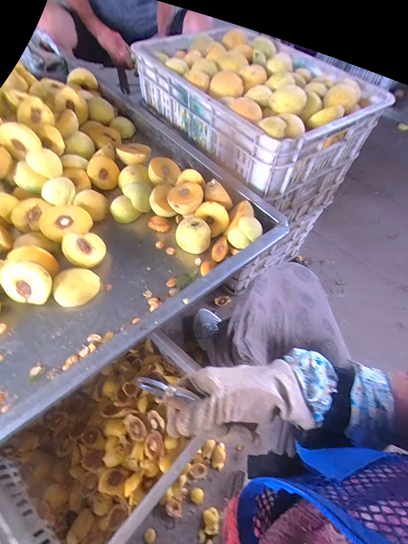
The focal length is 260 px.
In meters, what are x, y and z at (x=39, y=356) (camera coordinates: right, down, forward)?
(-0.233, 0.119, 0.366)

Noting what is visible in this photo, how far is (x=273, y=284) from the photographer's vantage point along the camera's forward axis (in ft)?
1.224

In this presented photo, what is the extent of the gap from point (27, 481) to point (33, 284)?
0.361 m

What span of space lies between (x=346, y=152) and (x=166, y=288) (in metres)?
0.527

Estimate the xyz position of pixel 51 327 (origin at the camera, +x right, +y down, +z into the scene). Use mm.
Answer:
(-229, 84, 388)

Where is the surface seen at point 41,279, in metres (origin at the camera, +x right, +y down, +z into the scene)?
(-0.239, 0.011, 0.382)

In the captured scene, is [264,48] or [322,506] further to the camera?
[264,48]

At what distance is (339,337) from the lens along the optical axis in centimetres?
35.0

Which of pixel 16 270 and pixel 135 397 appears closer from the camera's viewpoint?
pixel 16 270

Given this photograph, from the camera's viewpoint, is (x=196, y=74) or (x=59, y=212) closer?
(x=59, y=212)

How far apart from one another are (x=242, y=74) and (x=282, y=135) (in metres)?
0.216

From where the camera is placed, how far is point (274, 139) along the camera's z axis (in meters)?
0.428

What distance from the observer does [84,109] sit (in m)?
0.608

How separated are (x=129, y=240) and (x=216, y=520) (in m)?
0.628

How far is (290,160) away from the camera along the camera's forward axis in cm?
45.8

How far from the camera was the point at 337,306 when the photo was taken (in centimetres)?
88.6

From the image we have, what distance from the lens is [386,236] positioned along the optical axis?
3.691 ft

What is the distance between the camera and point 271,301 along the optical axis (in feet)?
1.229

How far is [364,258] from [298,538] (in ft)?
3.338

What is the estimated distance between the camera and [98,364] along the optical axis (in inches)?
12.36

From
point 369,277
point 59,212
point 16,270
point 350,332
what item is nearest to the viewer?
point 16,270

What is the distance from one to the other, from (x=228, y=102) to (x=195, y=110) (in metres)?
0.078

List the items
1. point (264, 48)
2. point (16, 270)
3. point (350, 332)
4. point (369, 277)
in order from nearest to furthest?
point (16, 270) → point (264, 48) → point (350, 332) → point (369, 277)
